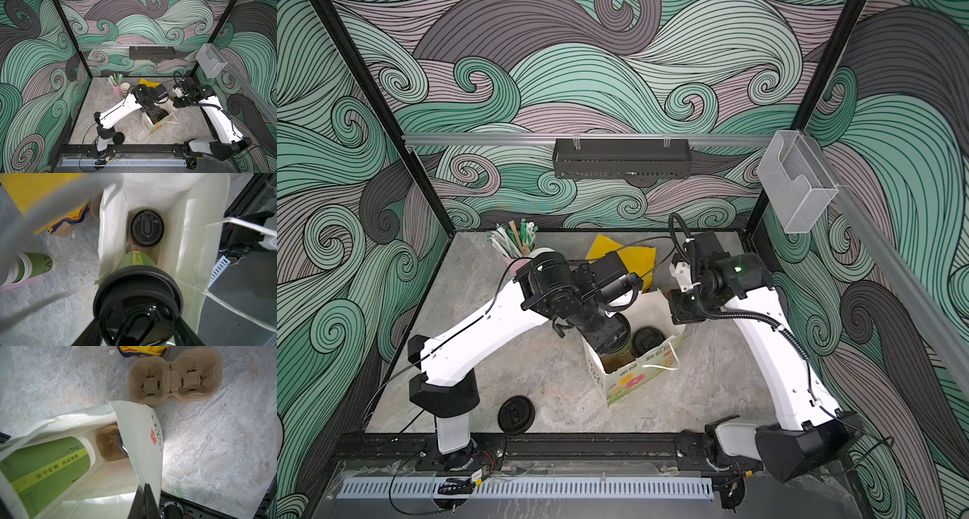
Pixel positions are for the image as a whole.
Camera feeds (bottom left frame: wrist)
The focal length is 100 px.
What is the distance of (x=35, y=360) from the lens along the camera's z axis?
1.320 feet

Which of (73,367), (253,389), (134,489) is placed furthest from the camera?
(73,367)

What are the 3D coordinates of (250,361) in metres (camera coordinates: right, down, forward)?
(0.299, -0.175, 0.256)

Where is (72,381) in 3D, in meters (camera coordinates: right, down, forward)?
(-0.242, -0.175, 0.380)

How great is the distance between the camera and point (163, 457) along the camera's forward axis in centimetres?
34.5

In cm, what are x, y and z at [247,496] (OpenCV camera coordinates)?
(34.4, 18.9, 30.3)

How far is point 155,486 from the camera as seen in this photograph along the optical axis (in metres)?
0.113

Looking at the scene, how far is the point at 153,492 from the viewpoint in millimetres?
82

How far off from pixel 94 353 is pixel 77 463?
0.350 m

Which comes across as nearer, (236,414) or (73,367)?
(236,414)

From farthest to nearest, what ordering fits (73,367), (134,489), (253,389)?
(73,367) > (253,389) > (134,489)

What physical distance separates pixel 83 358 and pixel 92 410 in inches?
14.78

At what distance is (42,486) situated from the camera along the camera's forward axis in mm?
122

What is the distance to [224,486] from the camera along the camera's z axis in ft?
1.028

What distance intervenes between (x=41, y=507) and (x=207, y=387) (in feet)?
1.206

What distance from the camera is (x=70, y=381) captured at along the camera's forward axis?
382 mm

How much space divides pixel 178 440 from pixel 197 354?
0.708 feet

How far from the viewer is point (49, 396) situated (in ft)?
1.351

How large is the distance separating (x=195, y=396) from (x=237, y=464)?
0.246 metres

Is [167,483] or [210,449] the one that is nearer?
[210,449]

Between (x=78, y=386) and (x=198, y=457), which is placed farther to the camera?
(x=78, y=386)

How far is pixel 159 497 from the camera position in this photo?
124 mm

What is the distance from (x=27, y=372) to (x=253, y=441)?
2.720 ft
